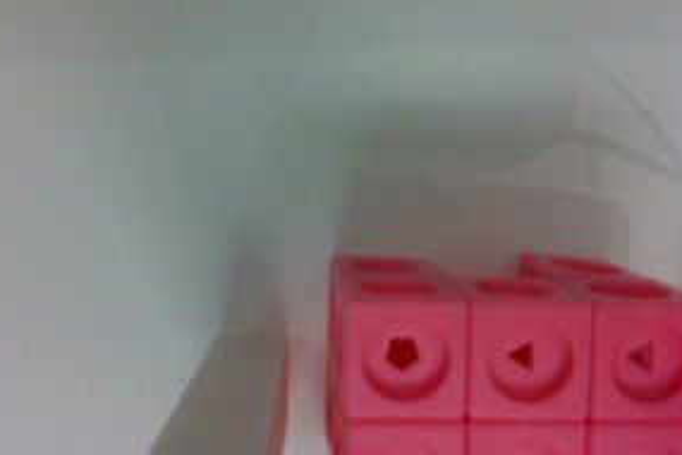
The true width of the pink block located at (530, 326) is 1.9 cm.
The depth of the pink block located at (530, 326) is 11.7 cm.
